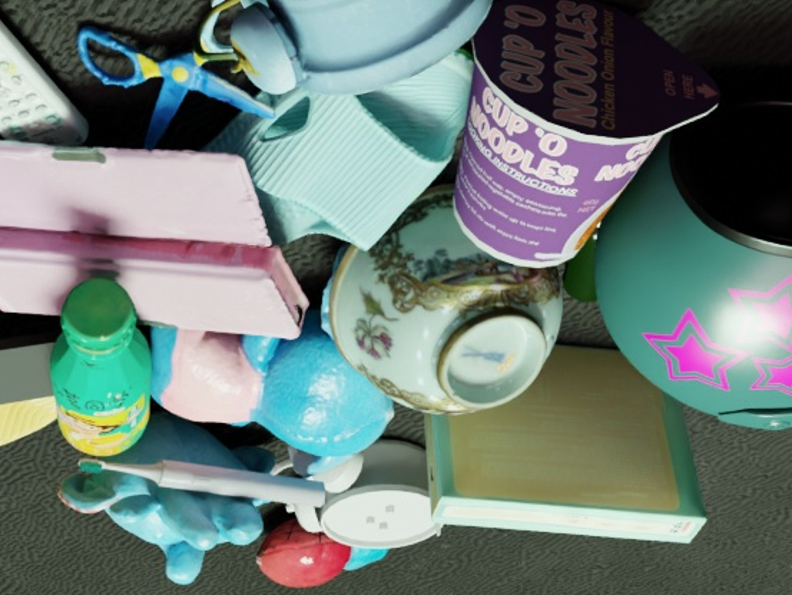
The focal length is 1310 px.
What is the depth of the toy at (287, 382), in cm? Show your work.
Opposite edges: (151, 329), (384, 431)
True size ≈ 18.5 cm
Apparent size = √((384 - 151)² + (431 - 329)²) = 254 px
Distance from the camera = focal length · true size / apparent size = 1310 · 18.5 / 254 = 95.4 cm
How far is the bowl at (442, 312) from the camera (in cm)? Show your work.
Opposite edges: (343, 247), (527, 387)
True size ≈ 15.1 cm
Apparent size = √((527 - 343)² + (387 - 247)²) = 231 px
Distance from the camera = focal length · true size / apparent size = 1310 · 15.1 / 231 = 85.6 cm
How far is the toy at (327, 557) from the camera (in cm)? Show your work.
Opposite edges: (275, 526), (381, 559)
True size ≈ 10.2 cm
Apparent size = √((381 - 275)² + (559 - 526)²) = 111 px
Distance from the camera = focal length · true size / apparent size = 1310 · 10.2 / 111 = 120.4 cm
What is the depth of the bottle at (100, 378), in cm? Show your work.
Opposite edges: (100, 277), (100, 457)
True size ≈ 12.1 cm
Apparent size = 457 - 277 = 180 px
Distance from the camera = focal length · true size / apparent size = 1310 · 12.1 / 180 = 88.1 cm
